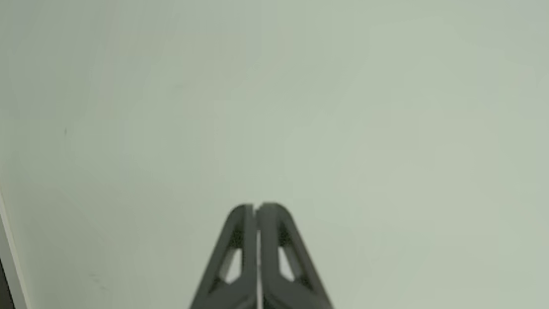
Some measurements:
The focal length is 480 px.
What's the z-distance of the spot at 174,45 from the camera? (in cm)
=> 65.5 cm
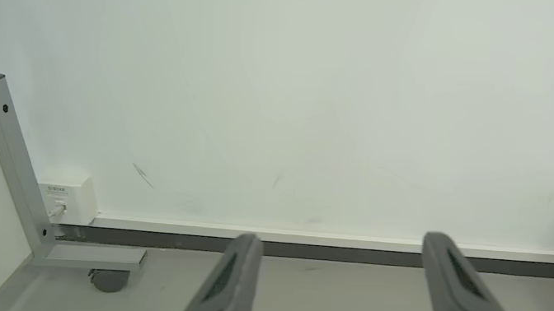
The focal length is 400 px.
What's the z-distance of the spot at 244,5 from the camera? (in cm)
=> 67.6 cm
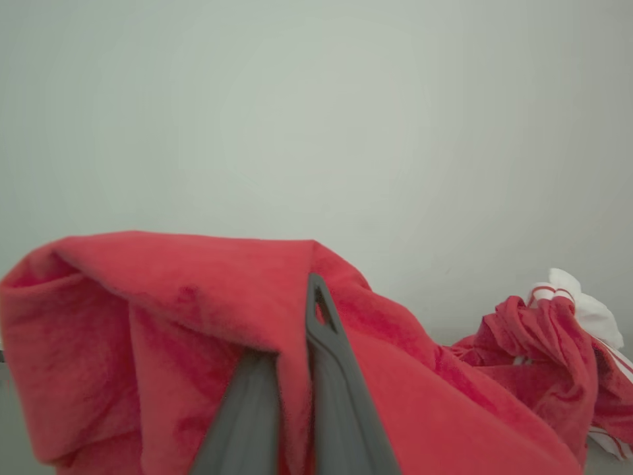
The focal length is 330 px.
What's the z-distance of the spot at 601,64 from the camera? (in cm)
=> 56.5 cm
